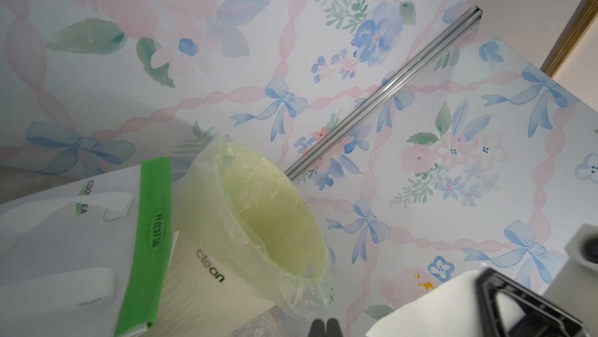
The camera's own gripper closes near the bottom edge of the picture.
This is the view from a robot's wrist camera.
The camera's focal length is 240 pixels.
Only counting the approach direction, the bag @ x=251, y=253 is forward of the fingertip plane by 16.5 centimetres.
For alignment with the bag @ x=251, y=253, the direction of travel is left.
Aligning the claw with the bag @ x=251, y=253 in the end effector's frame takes 9.0 centimetres left and 10.4 centimetres down.
